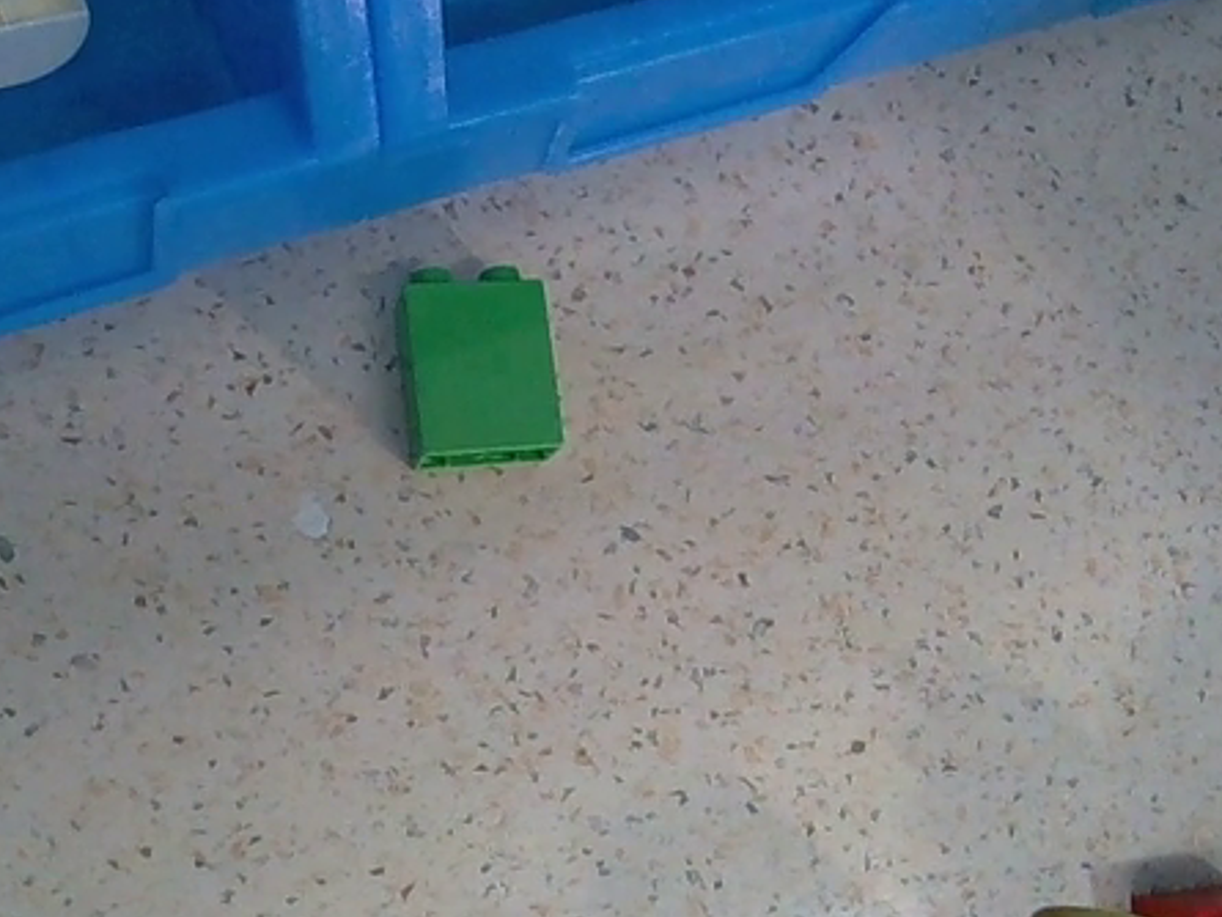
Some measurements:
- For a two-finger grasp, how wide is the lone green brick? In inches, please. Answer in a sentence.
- The lone green brick is roughly 1.3 in across.
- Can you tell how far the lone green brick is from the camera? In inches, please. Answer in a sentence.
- The lone green brick has a depth from the camera of 9.1 in.
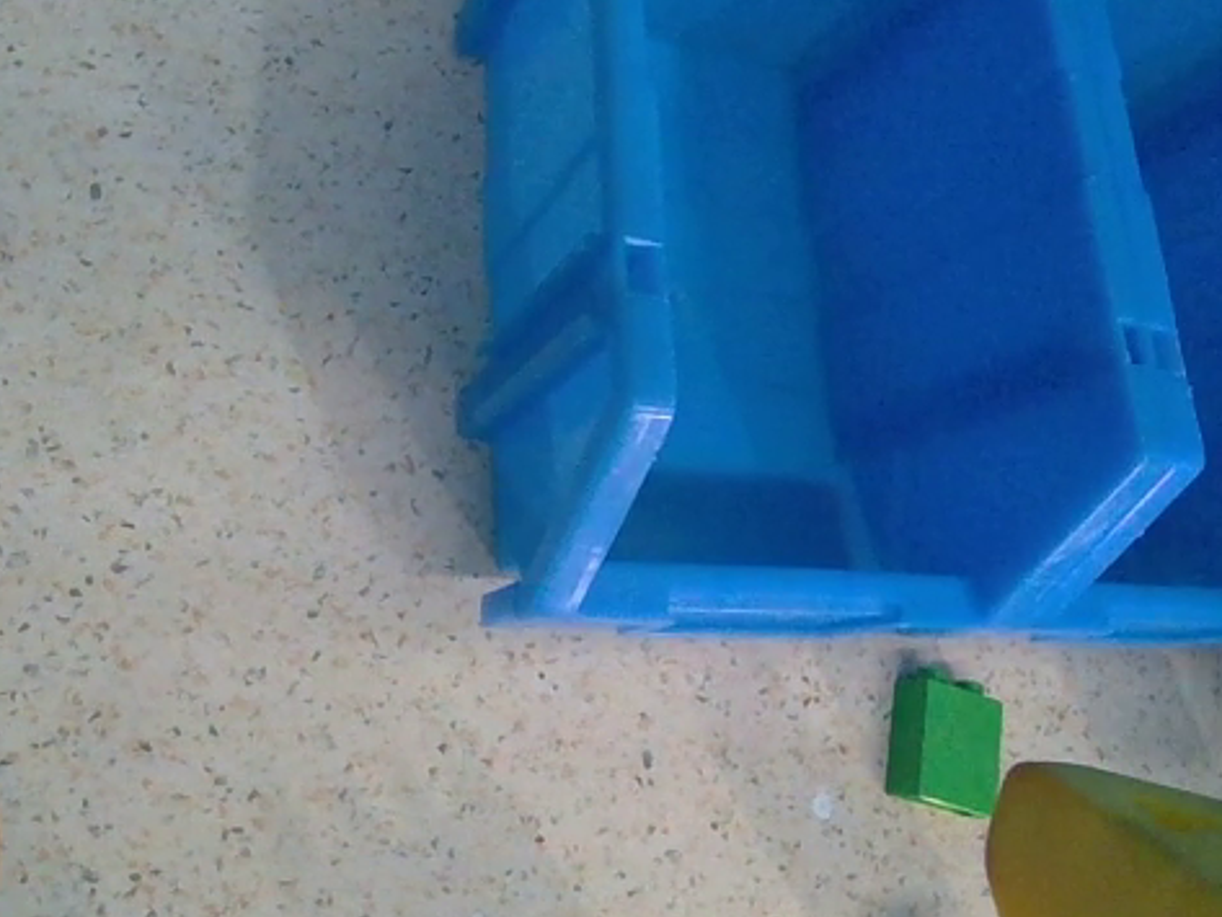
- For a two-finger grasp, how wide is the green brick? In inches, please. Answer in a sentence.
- The green brick is roughly 1.4 in across.
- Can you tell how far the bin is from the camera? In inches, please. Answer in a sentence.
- The bin has a depth from the camera of 9.0 in.
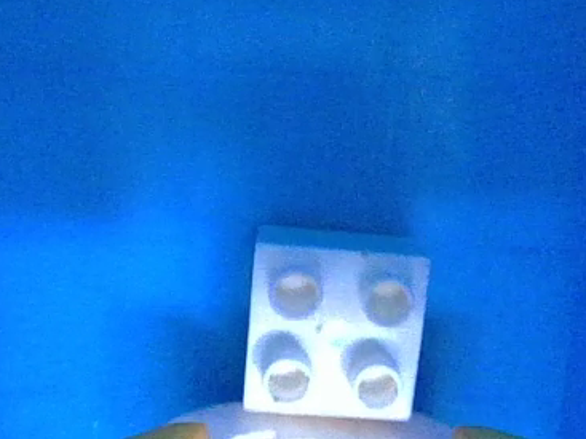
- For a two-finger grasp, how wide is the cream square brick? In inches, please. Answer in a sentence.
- The cream square brick is roughly 1.2 in across.
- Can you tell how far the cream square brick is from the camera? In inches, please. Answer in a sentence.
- The cream square brick has a depth from the camera of 4.3 in.
